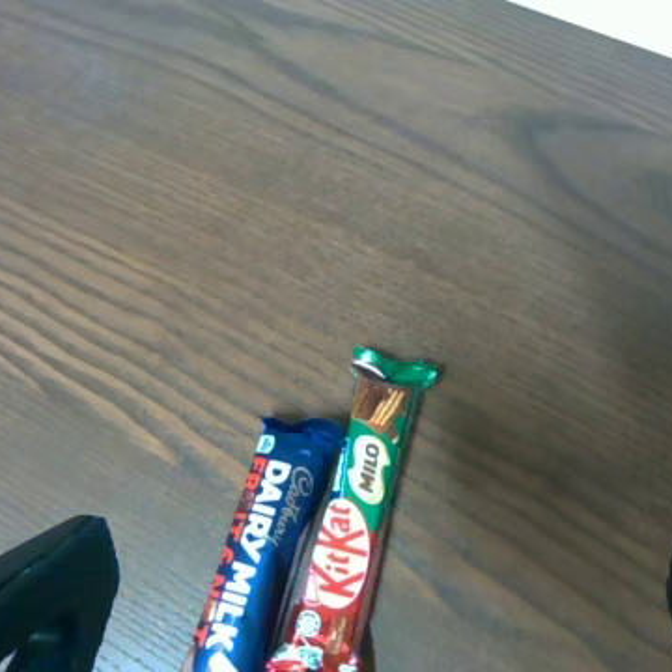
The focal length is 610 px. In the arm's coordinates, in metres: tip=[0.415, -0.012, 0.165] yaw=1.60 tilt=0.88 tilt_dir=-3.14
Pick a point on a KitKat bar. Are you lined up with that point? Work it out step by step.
KitKat bar: at (327, 616)
Spot straight below the gripper: (367, 587)
Gap right in the picture ≈ -0.014 m
Gap up in the picture ≈ -0.011 m
Picture right, in the arm's axes = (cos(yaw), sin(yaw)) = (cos(1.60), sin(1.60)) = (-0.029, 1.000)
Picture up, in the arm's axes = (-sin(yaw), cos(yaw)) = (-1.000, -0.029)
Move = gap right × picture right + gap up × picture up = -0.014 × (-0.029, 1.000) + (-0.011) × (-1.000, -0.029) = (0.011, -0.014) m
Target = tip + move = (0.415, -0.012) + (0.011, -0.014) = (0.426, -0.026) m
Distance to move = √(0.011² + (-0.014)²) = 0.018 m
Lined up (within 0.02 m)? 0.018 < 0.02, so yes
